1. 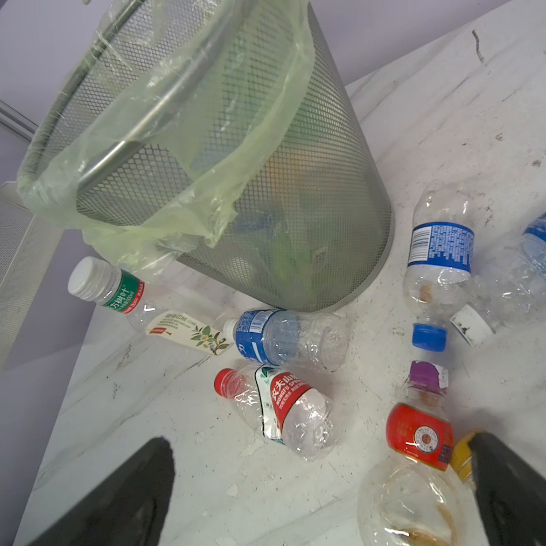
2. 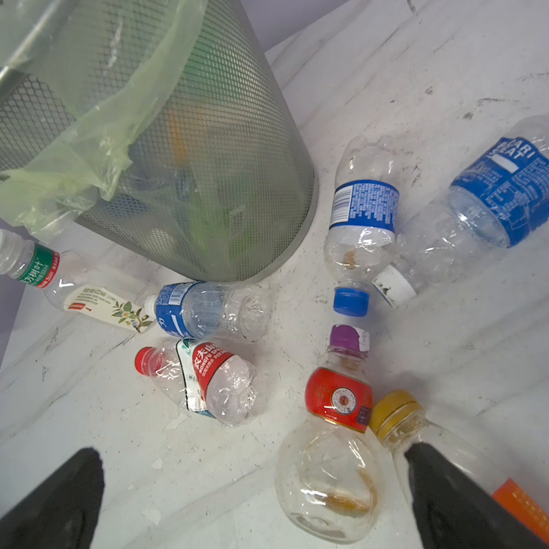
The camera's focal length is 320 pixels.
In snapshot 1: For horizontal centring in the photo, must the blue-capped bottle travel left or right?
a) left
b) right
a)
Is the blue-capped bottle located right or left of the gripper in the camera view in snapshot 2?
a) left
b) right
b)
